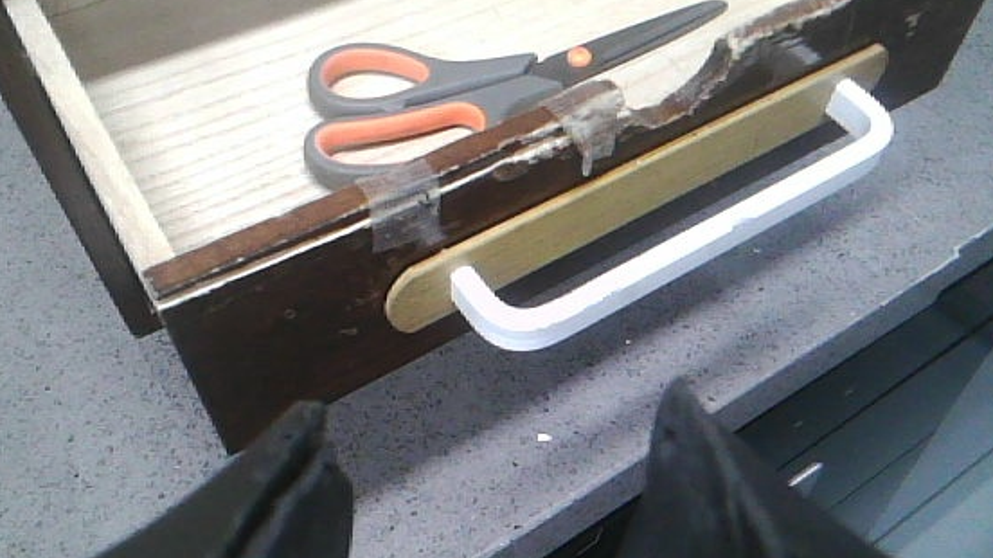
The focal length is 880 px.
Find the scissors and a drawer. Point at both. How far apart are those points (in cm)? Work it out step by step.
Scissors: pixel (474, 96), depth ≈ 34.6 cm
Drawer: pixel (150, 15), depth ≈ 39.5 cm
Difference across the image ≈ 15.2 cm
Depth difference = 39.5 − 34.6 = 4.9 cm
Total distance = √(difference across the image² + depth difference²) = √(15.2² + 4.9²) = 16.0 cm
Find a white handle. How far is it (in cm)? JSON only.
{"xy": [522, 330], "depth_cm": 24.8}
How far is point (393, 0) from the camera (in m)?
0.402
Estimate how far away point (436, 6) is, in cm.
40.0
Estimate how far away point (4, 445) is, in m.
0.389
